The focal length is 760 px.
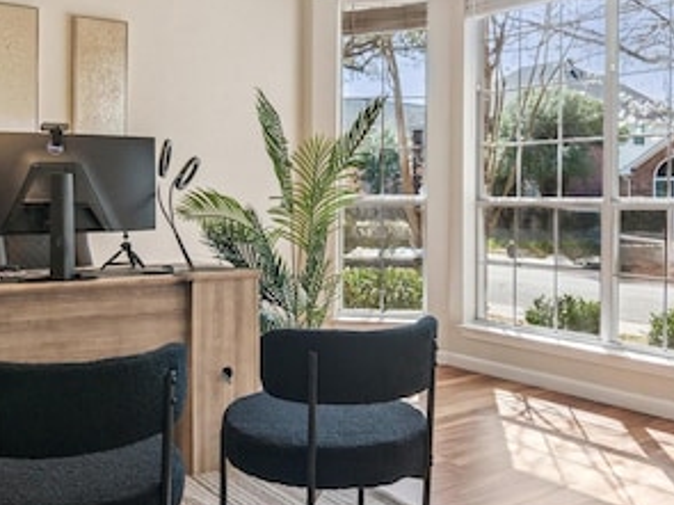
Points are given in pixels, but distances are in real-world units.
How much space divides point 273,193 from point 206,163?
0.58 meters

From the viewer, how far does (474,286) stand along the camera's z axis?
5.27 meters

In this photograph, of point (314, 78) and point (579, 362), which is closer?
point (579, 362)

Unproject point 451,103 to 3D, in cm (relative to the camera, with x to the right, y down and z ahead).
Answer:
(76, -101, 520)

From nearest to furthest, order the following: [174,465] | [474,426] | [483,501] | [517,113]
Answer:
[174,465] < [483,501] < [474,426] < [517,113]

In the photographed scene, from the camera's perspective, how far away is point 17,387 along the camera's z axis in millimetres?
1442

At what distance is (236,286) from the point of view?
3.16 metres

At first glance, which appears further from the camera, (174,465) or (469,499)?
(469,499)

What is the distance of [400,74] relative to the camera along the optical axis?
5371mm

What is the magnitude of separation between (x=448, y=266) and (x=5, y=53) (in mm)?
3094

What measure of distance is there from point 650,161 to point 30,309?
337 centimetres

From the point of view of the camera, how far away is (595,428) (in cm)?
396

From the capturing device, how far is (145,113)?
477 centimetres

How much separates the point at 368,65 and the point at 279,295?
1.97 meters

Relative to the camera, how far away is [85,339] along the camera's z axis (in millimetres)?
2841

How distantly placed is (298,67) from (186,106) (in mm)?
1024

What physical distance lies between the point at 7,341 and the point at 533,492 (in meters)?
2.08

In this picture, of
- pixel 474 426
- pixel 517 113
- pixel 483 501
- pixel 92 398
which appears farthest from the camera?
pixel 517 113

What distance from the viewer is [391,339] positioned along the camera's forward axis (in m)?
1.96

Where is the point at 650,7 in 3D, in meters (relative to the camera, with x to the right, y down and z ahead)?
(1.71, -1.35, 4.29)

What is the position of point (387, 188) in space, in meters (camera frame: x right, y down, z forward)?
(0.35, -0.46, 5.47)

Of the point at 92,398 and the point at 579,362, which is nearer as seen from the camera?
the point at 92,398

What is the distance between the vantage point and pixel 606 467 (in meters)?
3.40
